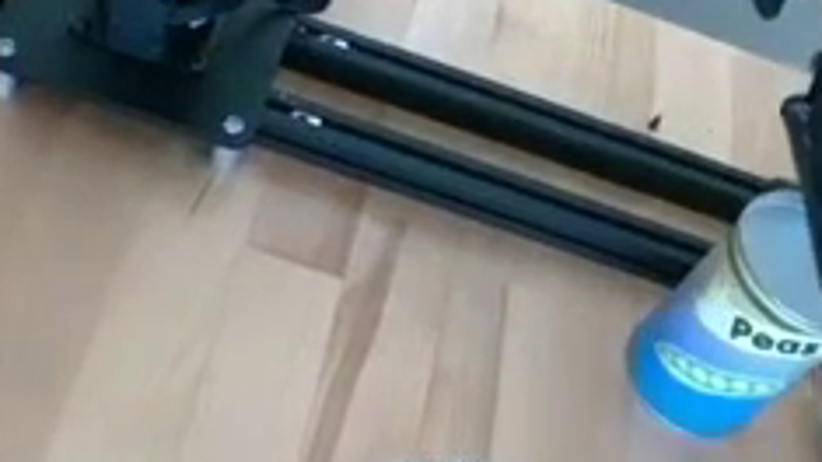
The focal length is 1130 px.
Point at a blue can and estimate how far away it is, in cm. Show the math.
Pixel: (746, 337)
Edge pixels: (695, 267), (791, 387)
Span in the image = sqrt((791 - 695)**2 + (387 - 267)**2) = 154 px
True span ~ 6.4 cm
Distance = focal length * true span / span in the image = 1130 * 6.4 / 154 = 47.0 cm
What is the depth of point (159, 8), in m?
0.488
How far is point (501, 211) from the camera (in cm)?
54.2
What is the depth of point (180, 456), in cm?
44.7
